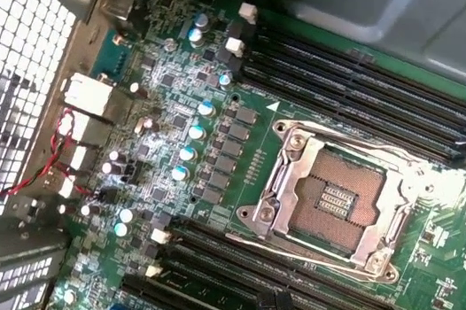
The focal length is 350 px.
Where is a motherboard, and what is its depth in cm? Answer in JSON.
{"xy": [277, 155], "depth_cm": 20.9}
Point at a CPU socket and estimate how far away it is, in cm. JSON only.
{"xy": [340, 193], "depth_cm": 20.6}
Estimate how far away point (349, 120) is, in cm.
20.1
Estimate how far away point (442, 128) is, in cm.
20.0
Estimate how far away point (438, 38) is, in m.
0.17
